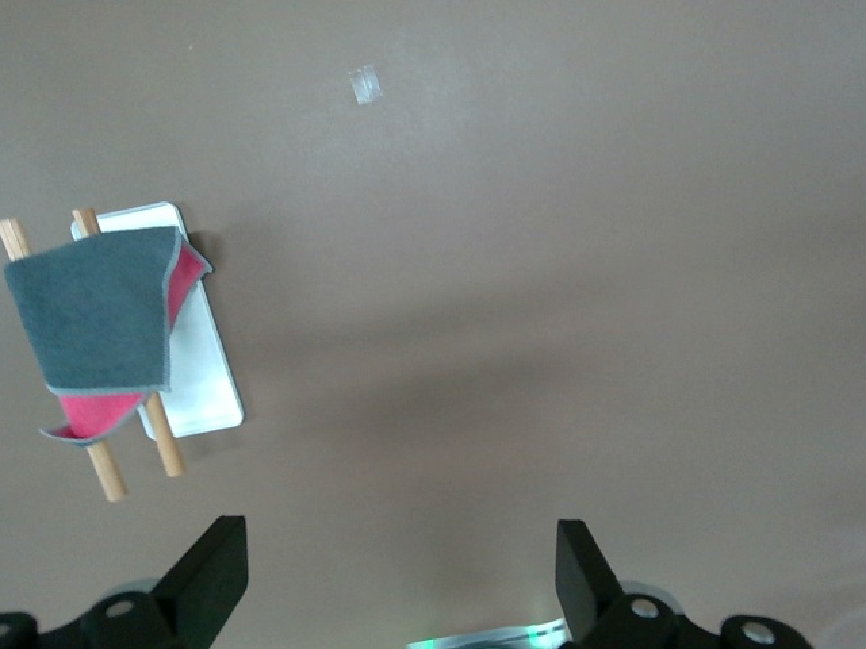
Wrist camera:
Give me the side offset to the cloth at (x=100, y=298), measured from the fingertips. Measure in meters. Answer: left: 0.260 meters
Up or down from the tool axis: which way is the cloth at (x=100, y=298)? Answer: up
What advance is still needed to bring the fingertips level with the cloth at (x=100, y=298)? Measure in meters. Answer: about 0.260 meters
